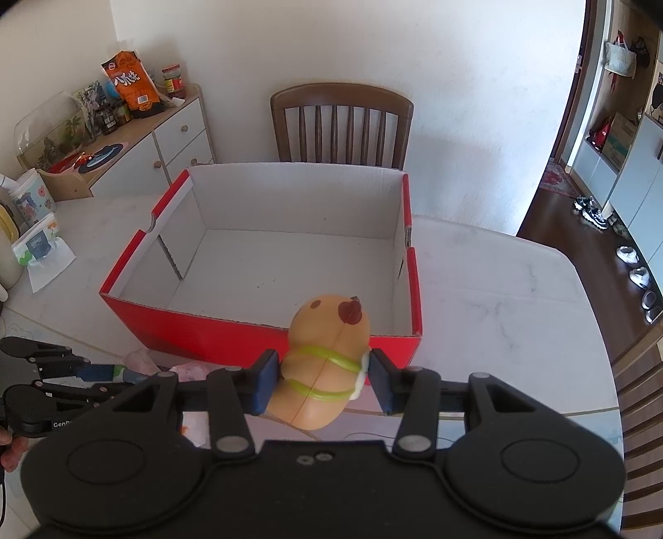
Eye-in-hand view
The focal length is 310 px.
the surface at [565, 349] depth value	0.294 m
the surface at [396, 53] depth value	0.724 m
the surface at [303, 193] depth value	0.367 m
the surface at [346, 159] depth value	1.032 m
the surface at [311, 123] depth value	0.944 m
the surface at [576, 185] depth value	1.903 m
